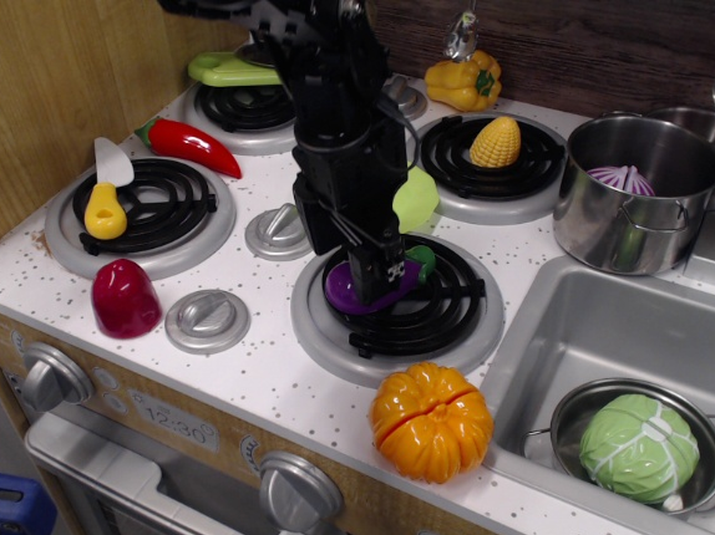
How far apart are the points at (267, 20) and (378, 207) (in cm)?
13.0
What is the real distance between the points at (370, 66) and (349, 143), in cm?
3.7
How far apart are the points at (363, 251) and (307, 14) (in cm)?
13.8
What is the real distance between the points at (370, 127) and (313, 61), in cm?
4.3
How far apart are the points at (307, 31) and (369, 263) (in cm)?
13.0
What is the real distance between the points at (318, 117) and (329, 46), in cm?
4.4
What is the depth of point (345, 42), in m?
0.329
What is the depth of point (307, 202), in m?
0.444
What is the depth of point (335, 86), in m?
0.349
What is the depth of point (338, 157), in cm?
37.8
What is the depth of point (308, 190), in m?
0.445
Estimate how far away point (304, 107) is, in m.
0.365
